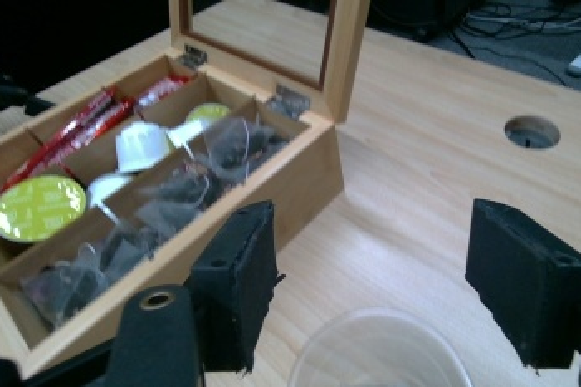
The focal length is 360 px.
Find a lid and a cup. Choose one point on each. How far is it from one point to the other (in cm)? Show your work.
Lid: at (286, 45), depth: about 29.8 cm
Cup: at (143, 145), depth: about 27.8 cm
Difference in the image plane: about 13.7 cm
Depth difference = 29.8 - 27.8 = 2.0 cm
Straight-line distance = sqrt(difference in the image plane^2 + depth difference^2) = sqrt(13.7^2 + 2.0^2) = 13.8 cm
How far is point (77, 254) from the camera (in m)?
0.237
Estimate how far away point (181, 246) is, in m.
0.209
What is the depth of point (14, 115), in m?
0.454
